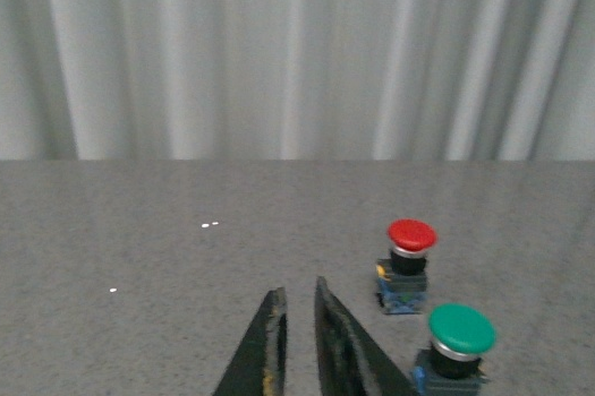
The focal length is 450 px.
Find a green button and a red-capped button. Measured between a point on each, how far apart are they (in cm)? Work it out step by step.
Green button: pixel (458, 326), depth ≈ 26.8 cm
Red-capped button: pixel (413, 235), depth ≈ 35.0 cm
Gap in the image plane ≈ 4.8 cm
Depth gap = 35.0 − 26.8 = 8.2 cm
Straight-line distance = √(gap in the image plane² + depth gap²) = √(4.8² + 8.2²) = 9.5 cm
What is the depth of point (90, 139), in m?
0.651
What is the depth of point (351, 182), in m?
0.604
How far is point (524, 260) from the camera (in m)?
0.448
